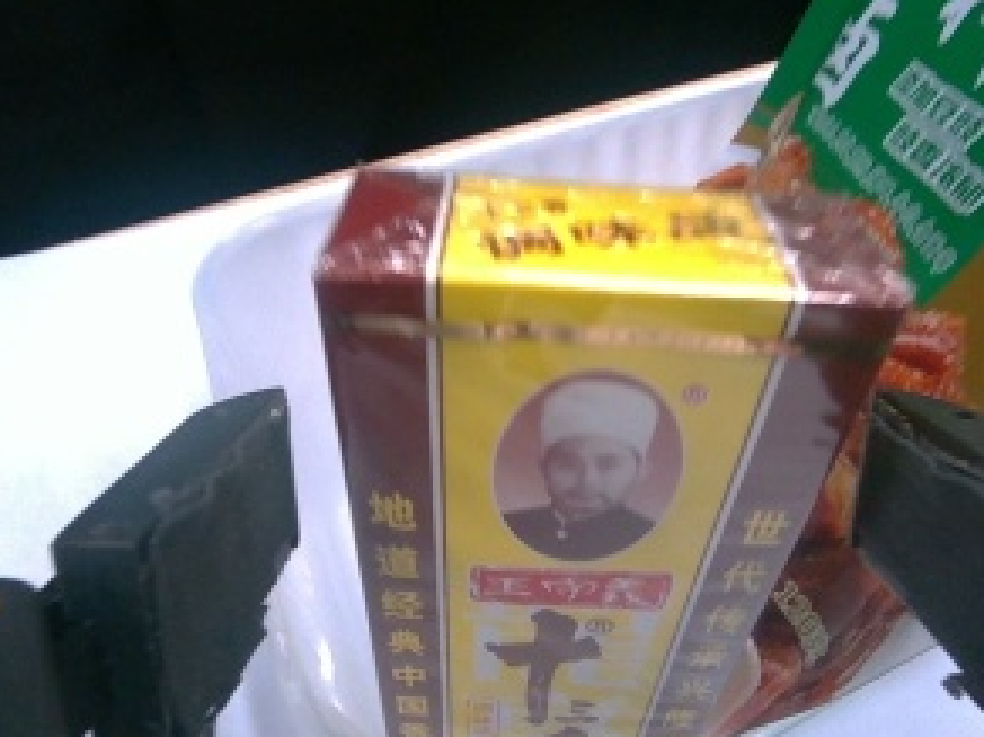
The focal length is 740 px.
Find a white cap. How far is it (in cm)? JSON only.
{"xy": [596, 407], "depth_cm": 8.5}
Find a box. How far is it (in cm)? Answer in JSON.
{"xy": [606, 346], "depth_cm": 8.4}
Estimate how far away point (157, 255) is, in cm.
33.3
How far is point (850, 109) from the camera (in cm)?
15.9
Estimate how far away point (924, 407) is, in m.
0.088
